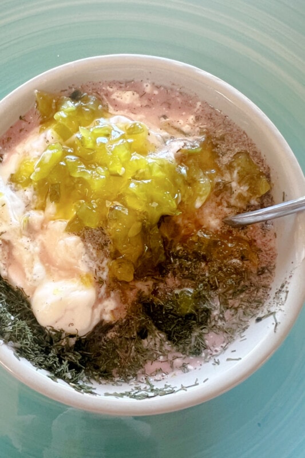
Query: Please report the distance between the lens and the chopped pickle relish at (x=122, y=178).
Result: 0.231 m
